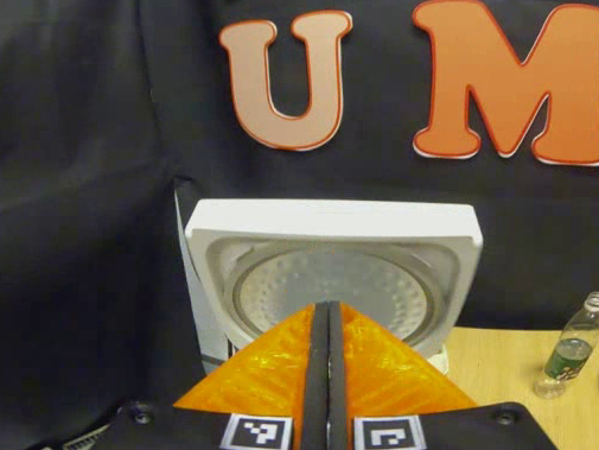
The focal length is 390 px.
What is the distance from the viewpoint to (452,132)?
1.897ft

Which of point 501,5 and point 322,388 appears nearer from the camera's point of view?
point 322,388

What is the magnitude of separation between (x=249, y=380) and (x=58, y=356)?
858mm

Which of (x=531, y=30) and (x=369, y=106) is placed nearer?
(x=531, y=30)

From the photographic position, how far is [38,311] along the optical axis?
2.111ft

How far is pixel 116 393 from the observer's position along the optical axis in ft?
2.954

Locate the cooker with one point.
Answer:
(335, 279)

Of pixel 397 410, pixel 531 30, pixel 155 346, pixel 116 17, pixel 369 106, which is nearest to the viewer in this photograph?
pixel 397 410

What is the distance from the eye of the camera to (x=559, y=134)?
1.593 ft

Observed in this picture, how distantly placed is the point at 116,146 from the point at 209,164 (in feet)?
0.847

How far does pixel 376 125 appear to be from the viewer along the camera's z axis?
657mm

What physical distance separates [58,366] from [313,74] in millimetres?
933

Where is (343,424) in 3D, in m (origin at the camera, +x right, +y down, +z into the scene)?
(0.009, 0.057, 0.082)

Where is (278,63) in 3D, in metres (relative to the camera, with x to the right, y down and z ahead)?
(-0.048, -0.372, 0.712)

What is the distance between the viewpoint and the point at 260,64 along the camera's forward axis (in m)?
0.737

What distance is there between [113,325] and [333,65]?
871 millimetres

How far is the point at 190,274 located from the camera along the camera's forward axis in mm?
1153

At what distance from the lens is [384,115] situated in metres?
0.640
